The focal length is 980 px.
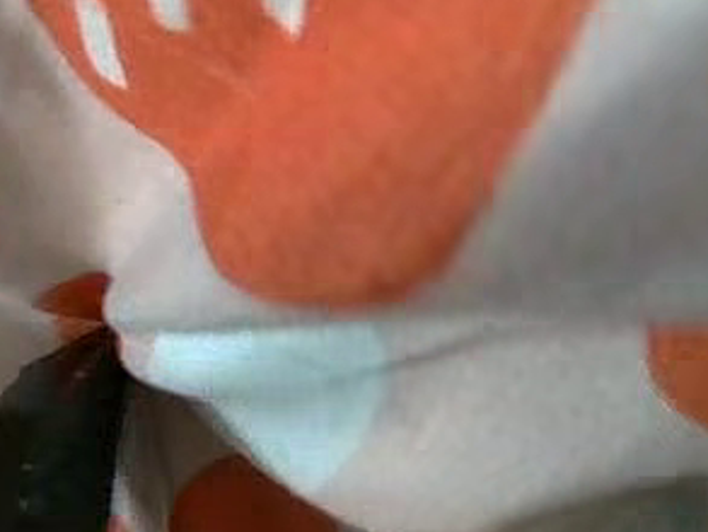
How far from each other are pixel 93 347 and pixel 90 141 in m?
0.02

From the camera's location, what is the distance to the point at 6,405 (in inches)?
3.27

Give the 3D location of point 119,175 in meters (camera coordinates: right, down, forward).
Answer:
(-0.019, -0.007, 0.080)

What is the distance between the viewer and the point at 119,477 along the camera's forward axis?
101 mm

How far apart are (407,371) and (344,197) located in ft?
0.06

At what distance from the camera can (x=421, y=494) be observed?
0.08 m

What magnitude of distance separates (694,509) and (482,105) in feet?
0.15

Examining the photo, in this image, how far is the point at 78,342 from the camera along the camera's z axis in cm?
9.5

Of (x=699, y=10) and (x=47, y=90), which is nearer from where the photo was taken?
(x=699, y=10)

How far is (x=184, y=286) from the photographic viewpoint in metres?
0.08

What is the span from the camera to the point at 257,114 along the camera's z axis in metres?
0.06

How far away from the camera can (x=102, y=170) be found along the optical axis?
8.1 centimetres

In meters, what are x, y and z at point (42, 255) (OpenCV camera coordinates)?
(-0.029, -0.001, 0.092)

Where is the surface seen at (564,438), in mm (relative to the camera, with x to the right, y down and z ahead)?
(15, 13, 73)

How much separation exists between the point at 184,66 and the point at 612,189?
29 millimetres

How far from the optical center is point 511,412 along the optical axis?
2.88 inches

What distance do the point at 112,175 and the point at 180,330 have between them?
0.046 ft

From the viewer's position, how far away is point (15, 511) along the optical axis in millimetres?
75
